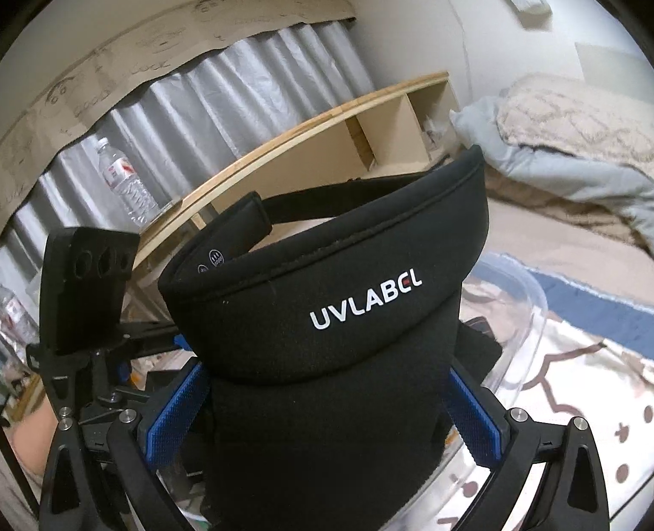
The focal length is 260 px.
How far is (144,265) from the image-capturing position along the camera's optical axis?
0.449m

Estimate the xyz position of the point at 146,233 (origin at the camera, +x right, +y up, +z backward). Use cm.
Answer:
(-32.4, 6.3, -38.8)

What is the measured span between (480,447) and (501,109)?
0.714 metres

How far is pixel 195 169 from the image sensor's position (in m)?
0.682

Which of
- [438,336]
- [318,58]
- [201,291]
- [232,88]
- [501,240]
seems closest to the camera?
[201,291]

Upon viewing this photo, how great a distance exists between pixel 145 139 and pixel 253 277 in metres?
0.812

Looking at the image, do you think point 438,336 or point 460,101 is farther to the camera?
point 460,101

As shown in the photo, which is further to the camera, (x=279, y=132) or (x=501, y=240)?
(x=279, y=132)

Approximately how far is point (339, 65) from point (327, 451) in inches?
46.17

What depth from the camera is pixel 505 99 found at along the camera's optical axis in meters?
0.456

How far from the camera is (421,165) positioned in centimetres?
79.2

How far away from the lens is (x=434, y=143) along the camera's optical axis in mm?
838

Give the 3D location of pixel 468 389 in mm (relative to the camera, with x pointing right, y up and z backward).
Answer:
(52, -45, -78)

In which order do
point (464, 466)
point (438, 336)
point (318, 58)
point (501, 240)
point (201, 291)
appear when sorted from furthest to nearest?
point (318, 58) > point (501, 240) > point (464, 466) > point (438, 336) > point (201, 291)

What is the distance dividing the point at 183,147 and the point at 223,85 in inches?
9.63

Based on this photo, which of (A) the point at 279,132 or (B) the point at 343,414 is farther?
(A) the point at 279,132

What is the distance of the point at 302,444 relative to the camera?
8.6cm

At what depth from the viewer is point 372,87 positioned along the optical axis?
950 mm

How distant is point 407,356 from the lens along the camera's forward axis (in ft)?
0.289

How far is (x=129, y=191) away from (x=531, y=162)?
830mm

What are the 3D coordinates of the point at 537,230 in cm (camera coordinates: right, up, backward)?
(45.1, 8.4, -42.5)

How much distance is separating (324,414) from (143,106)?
883mm

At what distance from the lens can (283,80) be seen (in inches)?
29.25
